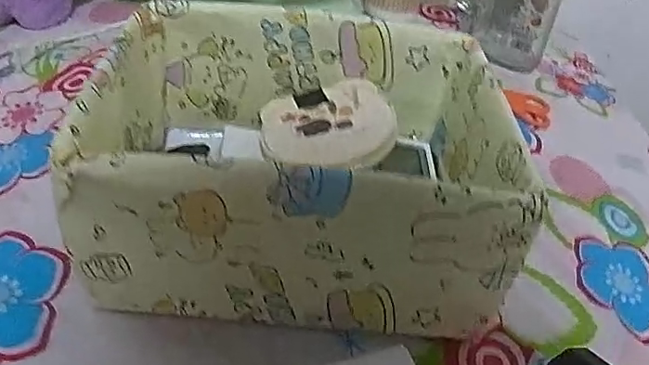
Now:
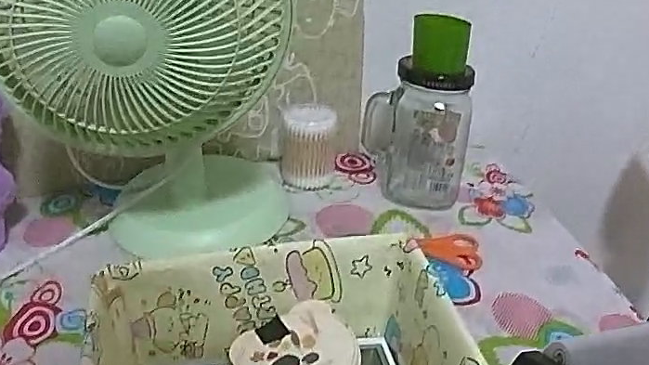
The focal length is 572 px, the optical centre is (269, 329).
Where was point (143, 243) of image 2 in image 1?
hidden
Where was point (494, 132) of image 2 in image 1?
[588, 28]
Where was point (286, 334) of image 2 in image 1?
[324, 102]
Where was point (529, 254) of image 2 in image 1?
[601, 134]
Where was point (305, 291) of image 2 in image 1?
[355, 68]
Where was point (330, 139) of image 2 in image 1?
out of view
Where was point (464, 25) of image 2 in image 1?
out of view
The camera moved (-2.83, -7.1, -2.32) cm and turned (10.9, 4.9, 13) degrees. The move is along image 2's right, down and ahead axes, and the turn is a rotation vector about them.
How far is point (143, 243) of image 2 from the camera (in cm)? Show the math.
In image 1: hidden, so can't triangulate
Estimated depth ≈ 49.3 cm
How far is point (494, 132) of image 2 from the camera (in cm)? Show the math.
In image 1: (588, 28)
Lens distortion: too large to triangulate
Estimated depth ≈ 65.8 cm
